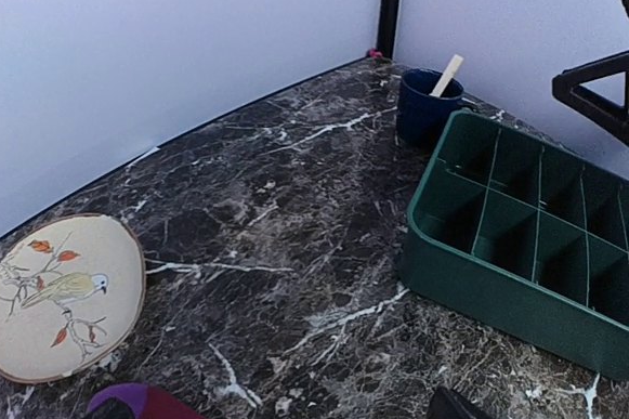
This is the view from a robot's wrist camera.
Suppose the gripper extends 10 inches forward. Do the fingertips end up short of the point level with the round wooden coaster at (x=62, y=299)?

No

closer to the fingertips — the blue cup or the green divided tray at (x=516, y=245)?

The green divided tray

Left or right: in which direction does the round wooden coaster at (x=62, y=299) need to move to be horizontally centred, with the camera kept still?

Right

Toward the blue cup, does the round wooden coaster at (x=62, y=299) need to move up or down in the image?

Up

